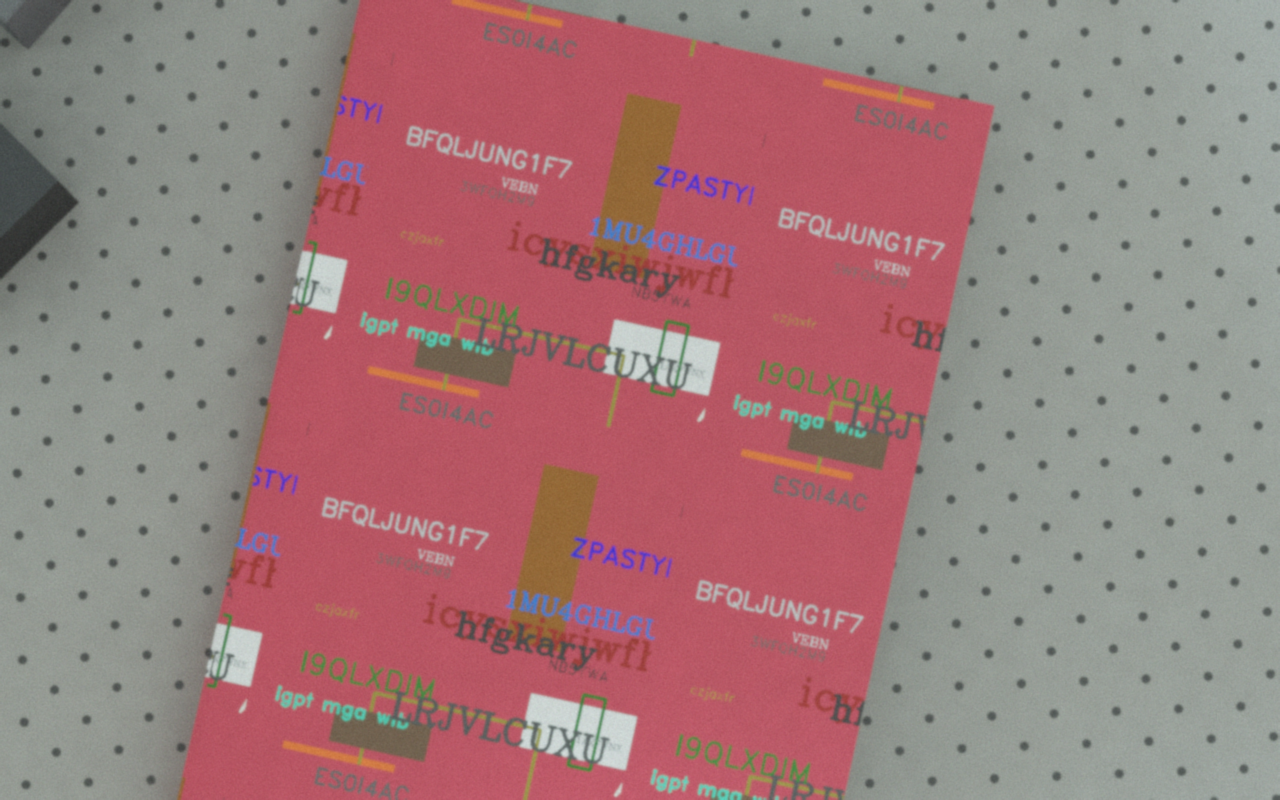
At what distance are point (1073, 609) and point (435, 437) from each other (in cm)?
17.1

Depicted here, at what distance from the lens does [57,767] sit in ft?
3.943

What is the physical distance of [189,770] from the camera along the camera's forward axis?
1.180 m

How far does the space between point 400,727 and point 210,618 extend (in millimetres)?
62

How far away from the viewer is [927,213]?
1192 millimetres

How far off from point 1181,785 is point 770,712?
0.361ft

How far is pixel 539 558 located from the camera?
1184 mm

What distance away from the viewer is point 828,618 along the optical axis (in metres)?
1.183

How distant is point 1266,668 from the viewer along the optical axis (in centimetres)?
120.4

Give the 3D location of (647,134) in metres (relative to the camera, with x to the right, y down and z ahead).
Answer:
(0.002, -0.068, 1.193)

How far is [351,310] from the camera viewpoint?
3.902 feet

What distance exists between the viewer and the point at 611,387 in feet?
3.897

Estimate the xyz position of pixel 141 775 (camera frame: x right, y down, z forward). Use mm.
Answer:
(-128, 97, 1202)

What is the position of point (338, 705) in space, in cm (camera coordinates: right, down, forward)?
(-7.6, 7.7, 118.1)

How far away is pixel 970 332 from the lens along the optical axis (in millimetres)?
1211

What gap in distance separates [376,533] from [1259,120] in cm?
25.4

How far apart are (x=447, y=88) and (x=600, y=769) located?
0.178 metres
